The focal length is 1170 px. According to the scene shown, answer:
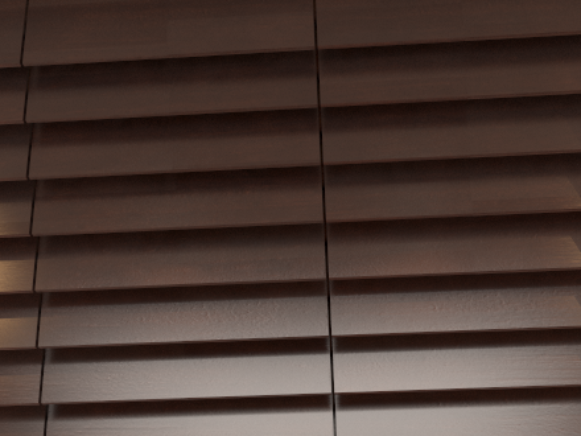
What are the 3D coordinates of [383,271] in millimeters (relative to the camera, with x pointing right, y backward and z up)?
(304, -3849, -175)

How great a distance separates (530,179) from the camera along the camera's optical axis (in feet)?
12.7

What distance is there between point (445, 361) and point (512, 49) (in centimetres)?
105

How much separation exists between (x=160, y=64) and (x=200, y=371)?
104 cm

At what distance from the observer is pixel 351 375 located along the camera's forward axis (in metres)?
3.89

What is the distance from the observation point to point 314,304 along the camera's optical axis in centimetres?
391

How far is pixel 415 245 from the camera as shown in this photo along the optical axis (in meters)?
3.89

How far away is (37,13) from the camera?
3.95 meters

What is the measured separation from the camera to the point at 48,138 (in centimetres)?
394

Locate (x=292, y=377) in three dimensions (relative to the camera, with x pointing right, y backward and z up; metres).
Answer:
(0.01, -3.90, -0.53)

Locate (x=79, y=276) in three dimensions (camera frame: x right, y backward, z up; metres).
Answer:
(-0.71, -3.91, -0.20)

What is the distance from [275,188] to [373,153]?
0.35 metres

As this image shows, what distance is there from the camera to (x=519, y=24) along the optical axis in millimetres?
3803

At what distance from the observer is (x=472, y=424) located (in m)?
3.89

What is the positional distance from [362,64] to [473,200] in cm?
58

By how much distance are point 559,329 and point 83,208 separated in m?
1.64

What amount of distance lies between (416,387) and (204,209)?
91 centimetres

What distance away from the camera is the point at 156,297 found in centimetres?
396
